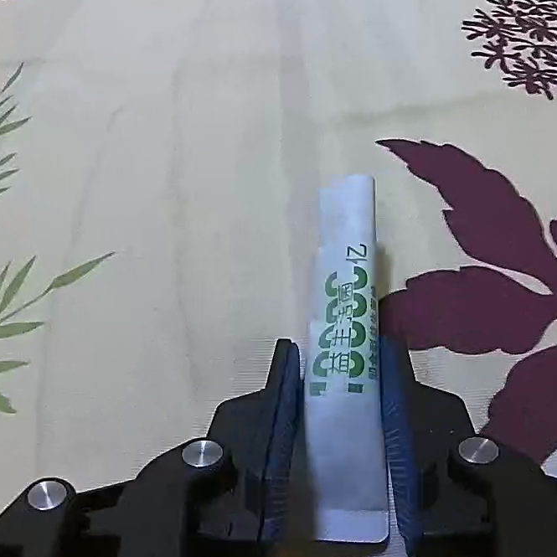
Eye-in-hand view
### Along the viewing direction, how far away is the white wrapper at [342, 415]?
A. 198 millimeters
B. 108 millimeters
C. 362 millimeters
B.

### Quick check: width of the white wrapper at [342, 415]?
16 millimeters

